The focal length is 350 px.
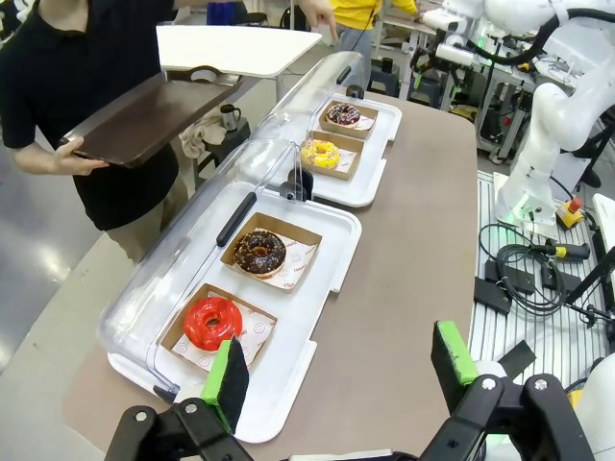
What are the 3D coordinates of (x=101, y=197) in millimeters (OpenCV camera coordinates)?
(-493, -91, 736)

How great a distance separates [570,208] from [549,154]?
0.863ft

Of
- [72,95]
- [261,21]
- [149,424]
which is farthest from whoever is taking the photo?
[261,21]

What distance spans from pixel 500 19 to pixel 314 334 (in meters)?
0.72

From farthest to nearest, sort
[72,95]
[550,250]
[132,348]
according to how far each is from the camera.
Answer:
[550,250] → [72,95] → [132,348]

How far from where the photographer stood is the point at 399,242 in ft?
2.21

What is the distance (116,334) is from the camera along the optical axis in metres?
0.37

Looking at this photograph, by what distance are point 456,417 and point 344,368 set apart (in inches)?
18.00

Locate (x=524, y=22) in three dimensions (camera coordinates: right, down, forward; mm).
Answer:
(440, -430, 509)

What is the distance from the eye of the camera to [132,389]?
46.3 centimetres

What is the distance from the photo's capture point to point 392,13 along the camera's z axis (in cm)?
212.4

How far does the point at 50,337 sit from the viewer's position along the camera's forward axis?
4.286 ft

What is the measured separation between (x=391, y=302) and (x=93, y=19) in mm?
742

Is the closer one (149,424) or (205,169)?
(149,424)

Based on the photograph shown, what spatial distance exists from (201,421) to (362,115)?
0.98m

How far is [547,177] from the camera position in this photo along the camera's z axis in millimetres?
821

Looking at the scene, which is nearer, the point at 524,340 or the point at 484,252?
the point at 524,340

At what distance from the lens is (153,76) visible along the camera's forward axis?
0.68 meters

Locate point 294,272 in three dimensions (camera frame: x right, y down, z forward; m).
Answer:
(-0.021, 0.064, 0.604)

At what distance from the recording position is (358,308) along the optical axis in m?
0.58

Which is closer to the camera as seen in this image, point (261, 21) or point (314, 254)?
point (314, 254)

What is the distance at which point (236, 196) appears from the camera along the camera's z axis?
1.578ft

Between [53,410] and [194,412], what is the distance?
1619 mm
